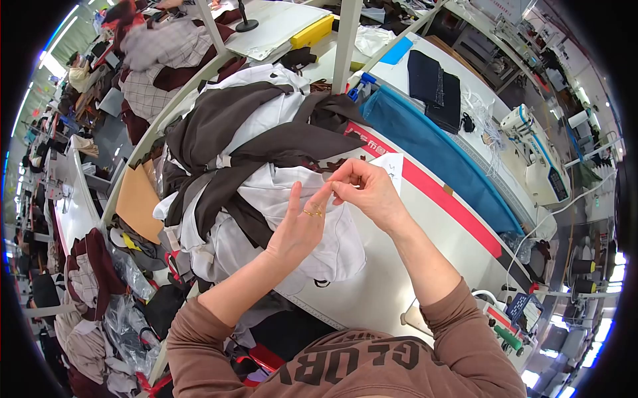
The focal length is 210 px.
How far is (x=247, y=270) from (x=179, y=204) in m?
0.22

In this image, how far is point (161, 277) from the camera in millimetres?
582

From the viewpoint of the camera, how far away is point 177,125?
0.33 meters

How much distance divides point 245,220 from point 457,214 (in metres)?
0.59

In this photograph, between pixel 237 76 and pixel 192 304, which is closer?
pixel 192 304

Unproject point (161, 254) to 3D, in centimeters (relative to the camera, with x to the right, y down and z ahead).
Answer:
(-59.2, 18.4, 59.6)

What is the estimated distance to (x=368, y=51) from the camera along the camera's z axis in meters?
0.76

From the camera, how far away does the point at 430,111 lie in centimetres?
57.4

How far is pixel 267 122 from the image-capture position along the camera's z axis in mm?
395

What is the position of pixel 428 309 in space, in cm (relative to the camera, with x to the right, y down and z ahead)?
(17.0, 15.7, 25.1)

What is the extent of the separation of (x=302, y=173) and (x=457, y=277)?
0.32 m

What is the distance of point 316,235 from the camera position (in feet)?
1.02

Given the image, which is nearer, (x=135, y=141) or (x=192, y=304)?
(x=192, y=304)

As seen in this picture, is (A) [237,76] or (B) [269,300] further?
(B) [269,300]

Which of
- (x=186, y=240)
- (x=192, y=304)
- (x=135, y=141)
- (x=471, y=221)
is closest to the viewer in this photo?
(x=192, y=304)

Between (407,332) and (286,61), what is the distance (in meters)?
1.08

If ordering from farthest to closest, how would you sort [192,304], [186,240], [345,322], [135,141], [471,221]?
1. [135,141]
2. [471,221]
3. [345,322]
4. [186,240]
5. [192,304]

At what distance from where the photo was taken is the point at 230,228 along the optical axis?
37.3 centimetres

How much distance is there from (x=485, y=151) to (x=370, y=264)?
0.64 metres

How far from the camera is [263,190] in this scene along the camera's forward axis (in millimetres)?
362

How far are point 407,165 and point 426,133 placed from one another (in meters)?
0.23

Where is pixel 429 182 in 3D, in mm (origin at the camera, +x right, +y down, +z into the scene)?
(334, -71, 543)

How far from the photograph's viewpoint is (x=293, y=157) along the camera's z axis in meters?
0.40
